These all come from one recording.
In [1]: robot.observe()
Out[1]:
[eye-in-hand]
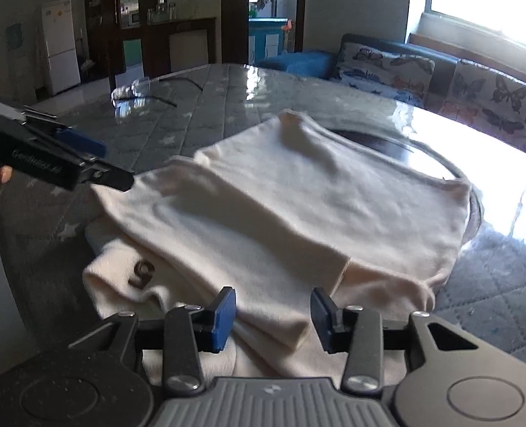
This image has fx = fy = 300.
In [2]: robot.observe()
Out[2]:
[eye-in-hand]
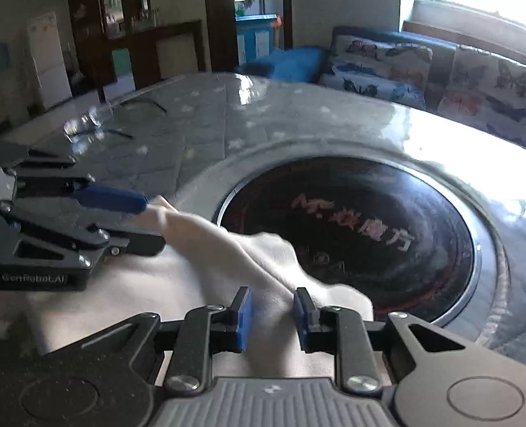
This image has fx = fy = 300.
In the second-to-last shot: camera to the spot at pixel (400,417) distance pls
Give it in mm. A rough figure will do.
About 43 millimeters.

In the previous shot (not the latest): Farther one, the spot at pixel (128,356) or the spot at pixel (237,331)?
It would be the spot at pixel (237,331).

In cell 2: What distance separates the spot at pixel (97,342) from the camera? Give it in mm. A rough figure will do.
About 66 millimeters from the camera.

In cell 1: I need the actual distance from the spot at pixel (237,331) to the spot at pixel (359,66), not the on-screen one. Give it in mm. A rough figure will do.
Just about 1865 millimeters.

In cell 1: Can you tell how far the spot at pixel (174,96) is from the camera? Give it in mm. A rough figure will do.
Looks like 544 millimeters.

